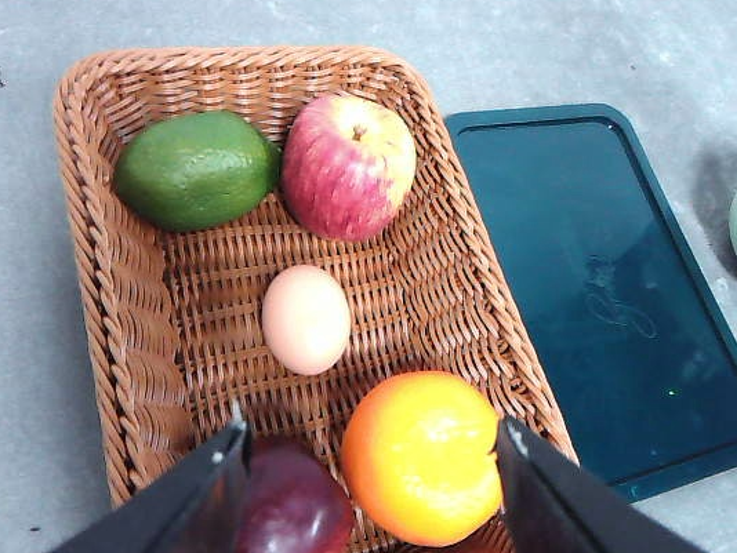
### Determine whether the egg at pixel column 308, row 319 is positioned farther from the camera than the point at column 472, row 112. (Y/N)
N

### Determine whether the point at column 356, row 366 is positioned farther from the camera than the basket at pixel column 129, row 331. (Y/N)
Y

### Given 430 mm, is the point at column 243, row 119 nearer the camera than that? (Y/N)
Y

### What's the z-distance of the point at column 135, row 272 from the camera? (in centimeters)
around 30.1 cm

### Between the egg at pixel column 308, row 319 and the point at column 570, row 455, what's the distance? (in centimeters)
around 14.1 cm

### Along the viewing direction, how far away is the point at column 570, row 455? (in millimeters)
around 294 mm

